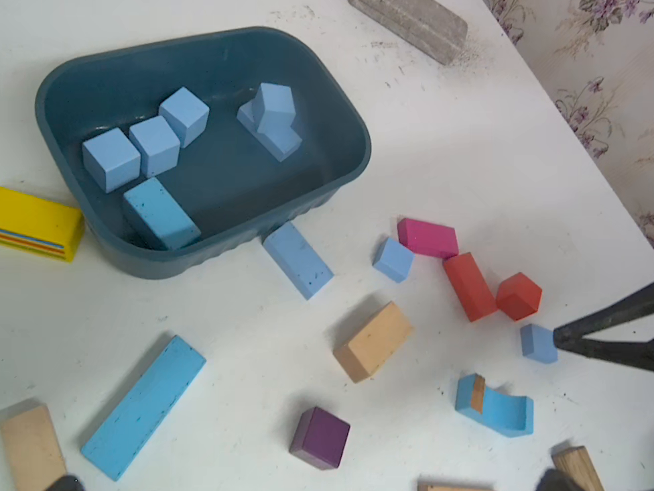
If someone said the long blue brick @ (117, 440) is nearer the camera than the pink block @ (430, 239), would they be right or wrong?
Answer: Right
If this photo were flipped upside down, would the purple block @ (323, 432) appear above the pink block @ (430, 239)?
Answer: Yes
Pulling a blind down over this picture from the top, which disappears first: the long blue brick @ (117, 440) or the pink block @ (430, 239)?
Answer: The pink block
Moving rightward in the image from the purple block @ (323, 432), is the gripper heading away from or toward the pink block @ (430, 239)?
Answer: Toward
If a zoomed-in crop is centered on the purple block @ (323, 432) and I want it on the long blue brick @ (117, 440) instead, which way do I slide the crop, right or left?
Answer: Left
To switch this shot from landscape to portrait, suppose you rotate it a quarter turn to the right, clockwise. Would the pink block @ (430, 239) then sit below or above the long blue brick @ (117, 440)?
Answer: Below
